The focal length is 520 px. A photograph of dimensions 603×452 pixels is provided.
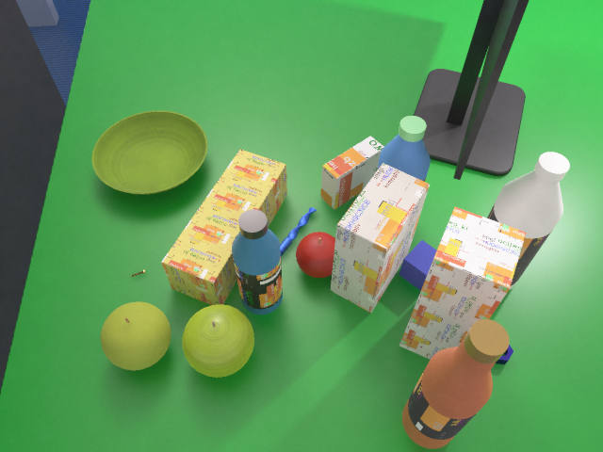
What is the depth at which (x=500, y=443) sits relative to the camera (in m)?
0.576

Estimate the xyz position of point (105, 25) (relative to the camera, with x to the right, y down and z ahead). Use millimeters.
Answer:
(-386, -393, 1026)

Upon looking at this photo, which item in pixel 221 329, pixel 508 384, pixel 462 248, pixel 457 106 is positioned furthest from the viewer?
pixel 457 106

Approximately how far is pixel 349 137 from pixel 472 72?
0.684ft

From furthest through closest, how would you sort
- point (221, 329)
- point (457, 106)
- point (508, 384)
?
point (457, 106) > point (508, 384) > point (221, 329)

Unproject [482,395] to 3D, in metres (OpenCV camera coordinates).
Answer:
(0.157, 0.146, 0.452)

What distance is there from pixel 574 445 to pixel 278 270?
14.94 inches

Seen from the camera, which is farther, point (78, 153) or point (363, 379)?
point (78, 153)

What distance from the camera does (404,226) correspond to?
578mm

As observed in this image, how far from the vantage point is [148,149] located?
2.715 feet

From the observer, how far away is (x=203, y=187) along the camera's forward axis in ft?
2.582

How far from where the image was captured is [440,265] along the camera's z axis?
0.480 meters

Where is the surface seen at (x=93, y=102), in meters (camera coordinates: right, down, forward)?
(-0.357, -0.213, 0.897)

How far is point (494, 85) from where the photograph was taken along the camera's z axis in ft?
1.653

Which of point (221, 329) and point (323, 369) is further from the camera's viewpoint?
point (323, 369)

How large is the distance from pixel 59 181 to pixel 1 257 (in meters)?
0.329

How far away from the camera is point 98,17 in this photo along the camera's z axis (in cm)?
104.3

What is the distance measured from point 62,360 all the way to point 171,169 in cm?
31.7

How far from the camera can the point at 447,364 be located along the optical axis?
17.80 inches

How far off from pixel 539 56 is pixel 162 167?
2.354 ft

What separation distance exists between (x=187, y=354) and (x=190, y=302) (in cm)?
10.5

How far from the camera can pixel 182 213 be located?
759mm
